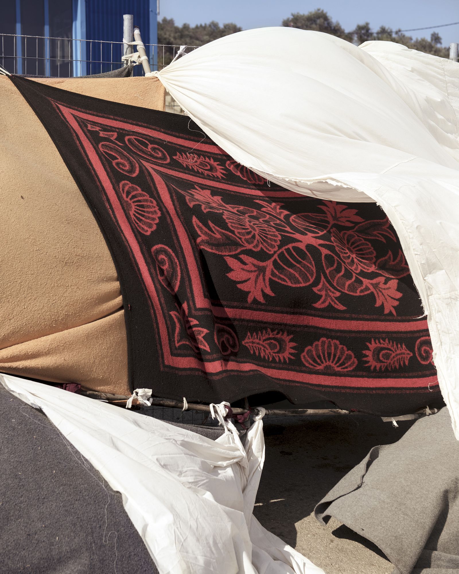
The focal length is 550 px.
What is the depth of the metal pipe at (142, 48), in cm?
366.0
